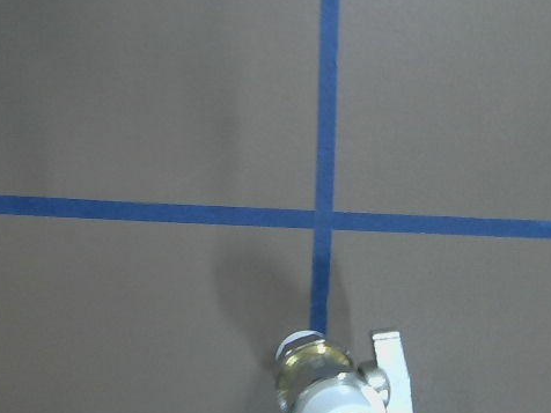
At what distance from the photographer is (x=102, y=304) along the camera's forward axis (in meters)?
0.284

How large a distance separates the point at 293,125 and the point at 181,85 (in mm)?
62

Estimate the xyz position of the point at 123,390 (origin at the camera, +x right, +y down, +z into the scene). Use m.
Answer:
(-0.082, 0.099, 0.289)

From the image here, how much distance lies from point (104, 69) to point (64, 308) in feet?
0.416

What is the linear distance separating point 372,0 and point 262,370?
206mm

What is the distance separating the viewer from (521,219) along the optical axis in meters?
0.299

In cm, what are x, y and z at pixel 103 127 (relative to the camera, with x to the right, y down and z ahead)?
(-8.9, -4.1, 27.5)

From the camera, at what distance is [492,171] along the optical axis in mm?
295

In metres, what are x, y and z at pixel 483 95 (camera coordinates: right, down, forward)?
(0.112, -0.060, 0.291)

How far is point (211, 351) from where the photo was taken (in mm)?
291

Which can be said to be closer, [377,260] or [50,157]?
[50,157]

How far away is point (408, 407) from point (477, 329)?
0.262 feet

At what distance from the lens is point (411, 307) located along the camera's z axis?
29.8cm

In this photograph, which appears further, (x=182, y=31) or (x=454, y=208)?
(x=454, y=208)

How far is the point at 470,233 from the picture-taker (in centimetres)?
29.7

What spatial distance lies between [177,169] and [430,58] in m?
0.146

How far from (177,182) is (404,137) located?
0.405ft

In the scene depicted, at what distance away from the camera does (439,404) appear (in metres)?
0.305

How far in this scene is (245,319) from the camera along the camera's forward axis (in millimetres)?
291

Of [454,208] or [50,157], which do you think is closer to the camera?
[50,157]

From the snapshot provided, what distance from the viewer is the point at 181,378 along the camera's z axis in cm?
29.1
